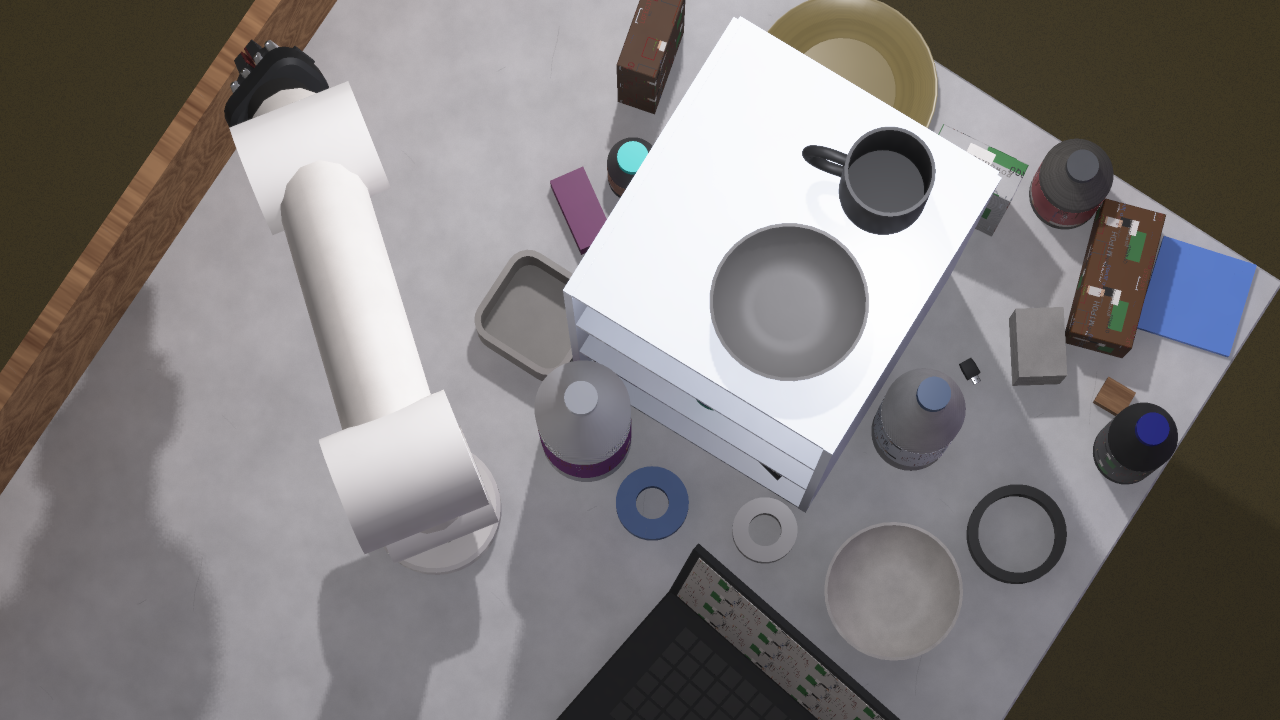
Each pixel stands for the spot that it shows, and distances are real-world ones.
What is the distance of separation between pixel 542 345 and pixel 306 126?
0.657m

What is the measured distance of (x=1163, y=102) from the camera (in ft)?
14.811

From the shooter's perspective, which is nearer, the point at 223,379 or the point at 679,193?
the point at 679,193

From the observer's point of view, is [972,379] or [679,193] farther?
[972,379]

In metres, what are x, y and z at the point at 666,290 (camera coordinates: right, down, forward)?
(0.022, -0.058, 3.079)

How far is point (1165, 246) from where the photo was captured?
3603 millimetres

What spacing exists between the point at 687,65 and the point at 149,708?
0.818 meters

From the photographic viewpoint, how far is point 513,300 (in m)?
3.602

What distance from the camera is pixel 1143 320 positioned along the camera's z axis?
11.787 ft

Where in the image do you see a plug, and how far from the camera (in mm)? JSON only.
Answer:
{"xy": [970, 370], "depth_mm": 3587}

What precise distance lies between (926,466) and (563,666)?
0.401 meters

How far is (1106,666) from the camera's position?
442.2 centimetres

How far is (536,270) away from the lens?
360.6 centimetres

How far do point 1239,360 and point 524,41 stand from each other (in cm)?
122.4

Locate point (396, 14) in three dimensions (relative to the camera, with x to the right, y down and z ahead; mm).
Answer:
(-241, -341, 3644)

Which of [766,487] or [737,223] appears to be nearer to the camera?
[737,223]

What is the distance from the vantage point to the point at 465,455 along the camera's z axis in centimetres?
282.4

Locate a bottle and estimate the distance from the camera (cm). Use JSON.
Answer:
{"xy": [1071, 184], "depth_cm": 348.4}

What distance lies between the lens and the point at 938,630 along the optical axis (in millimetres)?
3543
